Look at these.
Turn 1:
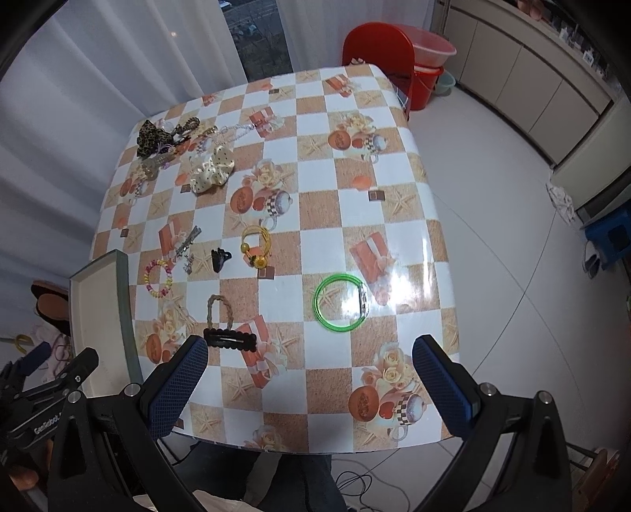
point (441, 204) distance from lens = 942 millimeters
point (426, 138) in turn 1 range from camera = 1038 millimeters
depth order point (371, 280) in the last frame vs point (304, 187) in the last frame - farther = point (304, 187) in the last frame
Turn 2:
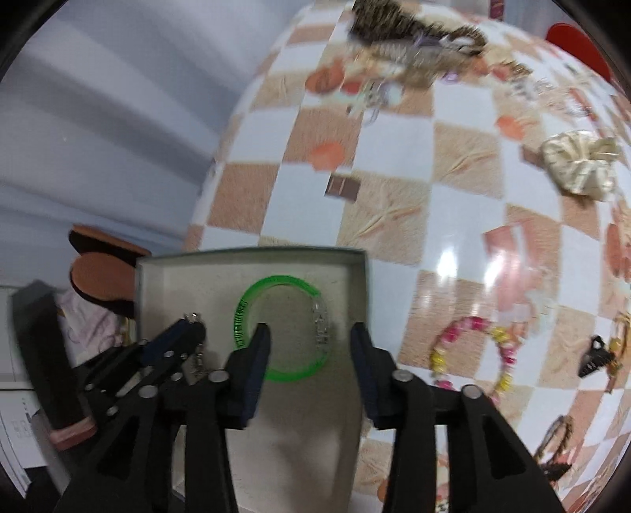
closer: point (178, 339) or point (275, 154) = point (178, 339)
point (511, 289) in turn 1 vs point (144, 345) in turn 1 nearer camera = point (144, 345) in turn 1
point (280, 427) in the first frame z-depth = 291 millimeters
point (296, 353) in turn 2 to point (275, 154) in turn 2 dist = 169 millimeters
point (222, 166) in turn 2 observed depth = 220 millimeters
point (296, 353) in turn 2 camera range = 168 millimeters
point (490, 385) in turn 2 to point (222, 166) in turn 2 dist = 303 millimeters
